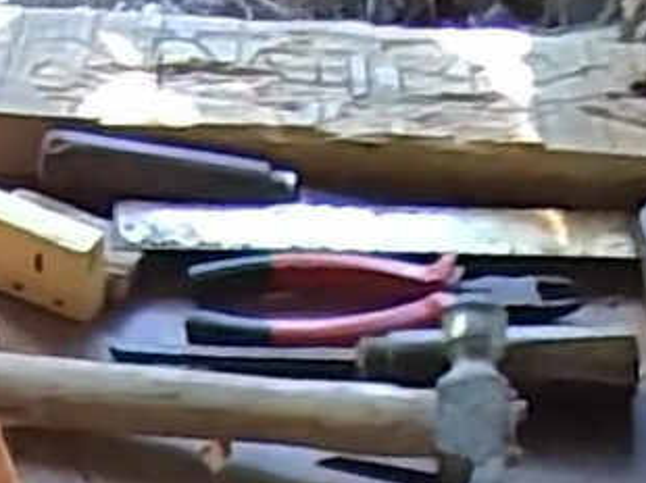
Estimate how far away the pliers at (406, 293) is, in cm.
63.6
